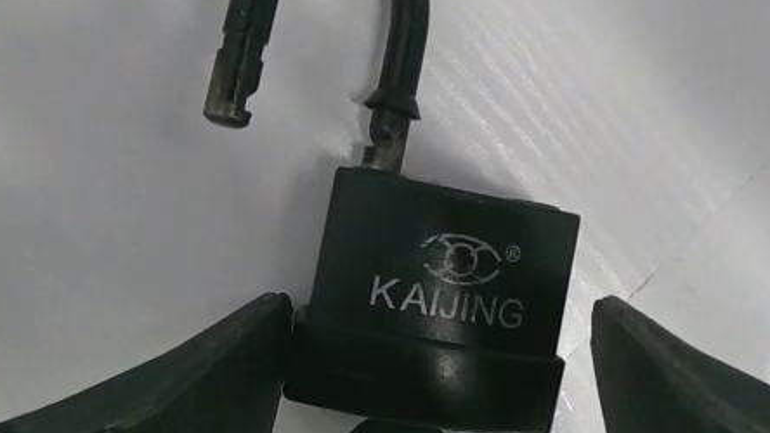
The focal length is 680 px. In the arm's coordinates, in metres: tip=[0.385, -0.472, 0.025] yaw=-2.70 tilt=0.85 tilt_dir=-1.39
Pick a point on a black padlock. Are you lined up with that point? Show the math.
Black padlock: at (429, 323)
Where the gripper would land if it went straight down: (437, 308)
Error right in the image ≈ -0.006 m
Error up in the image ≈ 0.001 m
Image right, in the arm's axes = (cos(yaw), sin(yaw)) = (cos(-2.70), sin(-2.70)) = (-0.904, -0.427)
Image up, in the arm's axes = (-sin(yaw), cos(yaw)) = (0.427, -0.904)
Move = error right · image right + error up · image up = -0.006 · (-0.904, -0.427) + 0.001 · (0.427, -0.904) = (0.006, 0.002) m
New position = tip + move = (0.385, -0.472) + (0.006, 0.002) = (0.391, -0.470) m
Distance to move = √(0.006² + 0.002²) = 0.006 m
Lined up (within 0.02 m)? 0.006 < 0.02, so yes
